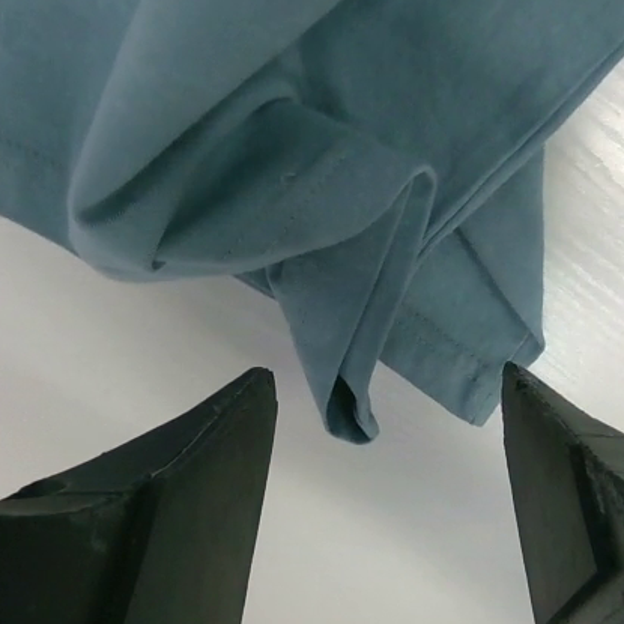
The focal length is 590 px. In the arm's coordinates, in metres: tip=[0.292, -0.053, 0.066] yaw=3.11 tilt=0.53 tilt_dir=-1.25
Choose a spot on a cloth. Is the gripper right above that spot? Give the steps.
Cloth: pixel (316, 124)
Where the gripper would land: (416, 312)
Offset right in the picture: about -0.024 m
Offset up in the picture: about 0.060 m
Picture right, in the arm's axes = (cos(yaw), sin(yaw)) = (cos(3.11), sin(3.11)) = (-1.000, 0.032)
Picture up, in the arm's axes = (-sin(yaw), cos(yaw)) = (-0.032, -1.000)
Move = offset right * picture right + offset up * picture up = -0.024 * (-1.000, 0.032) + 0.060 * (-0.032, -1.000) = (0.022, -0.061) m
New position = tip + move = (0.292, -0.053) + (0.022, -0.061) = (0.314, -0.114) m
Distance to move = sqrt(0.022^2 + (-0.061)^2) = 0.065 m
Lined up (within 0.02 m)? 0.065 >= 0.02, so no
